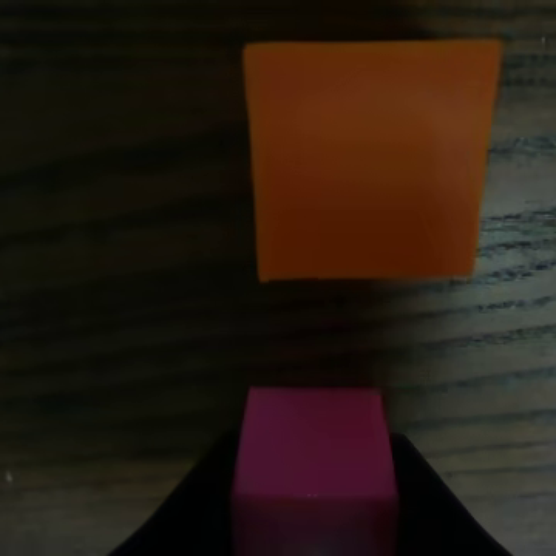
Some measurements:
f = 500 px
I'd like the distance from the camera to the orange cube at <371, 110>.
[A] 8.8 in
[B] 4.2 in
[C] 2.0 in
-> C
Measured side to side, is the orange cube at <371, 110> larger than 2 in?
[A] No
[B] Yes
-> A
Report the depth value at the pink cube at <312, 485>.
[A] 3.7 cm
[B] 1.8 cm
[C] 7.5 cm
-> C
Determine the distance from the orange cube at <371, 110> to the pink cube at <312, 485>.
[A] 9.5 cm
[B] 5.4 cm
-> B
